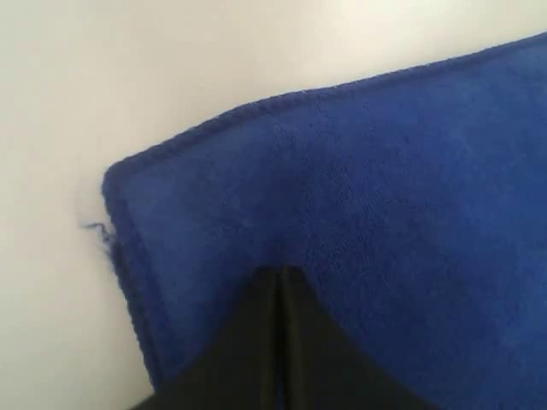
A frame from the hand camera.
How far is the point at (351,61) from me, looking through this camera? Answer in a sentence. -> The point at (351,61) appears at a camera distance of 169mm.
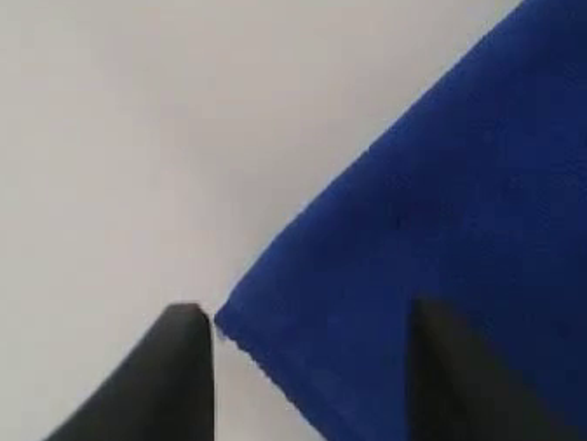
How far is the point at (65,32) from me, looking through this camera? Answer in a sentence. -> The point at (65,32) appears at a camera distance of 270mm.
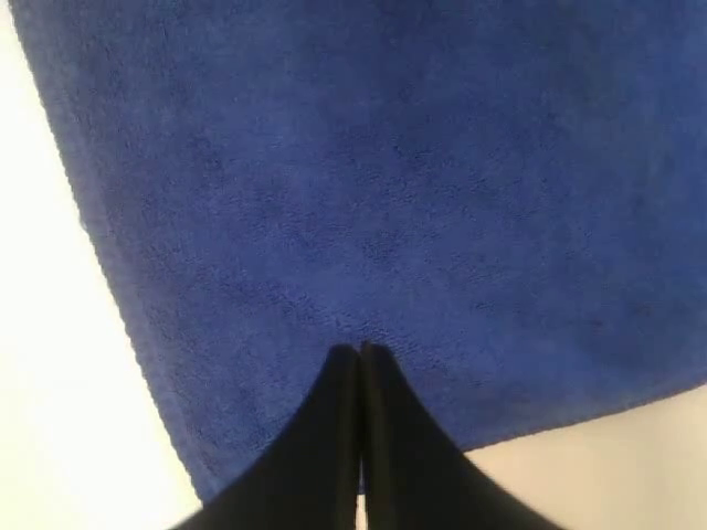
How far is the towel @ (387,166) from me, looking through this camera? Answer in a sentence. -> The towel @ (387,166) appears at a camera distance of 164mm.
